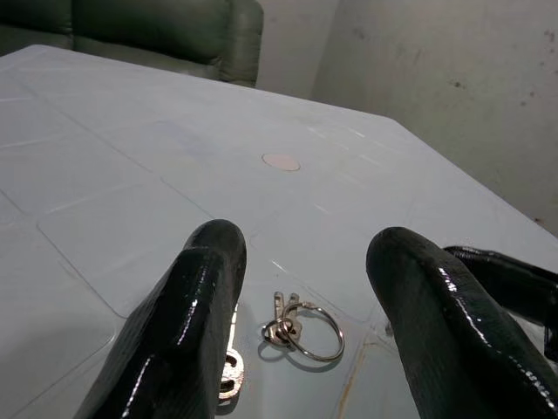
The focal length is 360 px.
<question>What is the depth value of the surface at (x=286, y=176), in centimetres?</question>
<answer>Approx. 41.3 centimetres</answer>
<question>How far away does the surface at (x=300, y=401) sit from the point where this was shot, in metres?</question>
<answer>Approx. 0.175 metres</answer>
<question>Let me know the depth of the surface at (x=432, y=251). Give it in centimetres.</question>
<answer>Approx. 8.1 centimetres</answer>
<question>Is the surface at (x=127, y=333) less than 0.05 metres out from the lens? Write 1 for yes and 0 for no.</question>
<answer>0</answer>
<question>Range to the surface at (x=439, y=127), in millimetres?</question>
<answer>Approx. 995 millimetres</answer>
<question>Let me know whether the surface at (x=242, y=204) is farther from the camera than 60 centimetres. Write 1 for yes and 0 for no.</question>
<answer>0</answer>
